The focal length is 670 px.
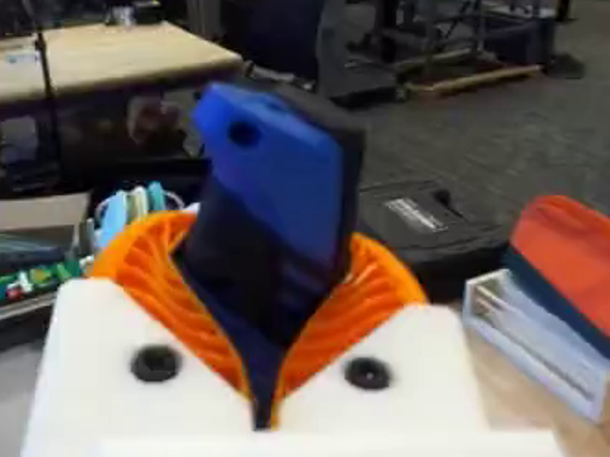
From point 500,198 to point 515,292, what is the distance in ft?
7.754

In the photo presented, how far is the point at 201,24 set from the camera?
4.526 meters

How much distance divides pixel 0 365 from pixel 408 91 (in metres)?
4.288

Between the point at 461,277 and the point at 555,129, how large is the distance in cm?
323.2

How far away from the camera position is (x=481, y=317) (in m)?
0.780

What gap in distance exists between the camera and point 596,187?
123.72 inches

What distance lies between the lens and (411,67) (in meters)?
4.763

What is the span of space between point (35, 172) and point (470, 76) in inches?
121.38

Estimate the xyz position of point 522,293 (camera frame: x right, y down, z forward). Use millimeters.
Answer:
(231, 69, 752)

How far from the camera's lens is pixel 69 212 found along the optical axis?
1238 millimetres

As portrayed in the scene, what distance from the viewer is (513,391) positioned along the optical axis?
0.698 m

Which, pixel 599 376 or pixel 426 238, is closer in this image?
pixel 599 376

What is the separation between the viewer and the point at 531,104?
165.61 inches

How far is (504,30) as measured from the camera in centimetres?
497.1

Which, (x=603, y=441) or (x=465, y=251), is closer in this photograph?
(x=603, y=441)

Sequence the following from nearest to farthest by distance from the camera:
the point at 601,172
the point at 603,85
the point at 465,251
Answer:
the point at 465,251 → the point at 601,172 → the point at 603,85

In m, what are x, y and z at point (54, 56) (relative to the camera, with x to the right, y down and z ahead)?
(-0.959, -0.659, 2.470)

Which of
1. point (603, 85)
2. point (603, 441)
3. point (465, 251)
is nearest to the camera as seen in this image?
point (603, 441)

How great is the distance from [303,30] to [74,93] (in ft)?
4.743

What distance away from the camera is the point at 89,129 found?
8.394 ft

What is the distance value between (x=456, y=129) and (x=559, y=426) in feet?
10.756

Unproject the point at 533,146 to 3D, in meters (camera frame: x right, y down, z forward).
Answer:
(1.178, -0.431, 3.586)

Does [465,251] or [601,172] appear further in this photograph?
[601,172]
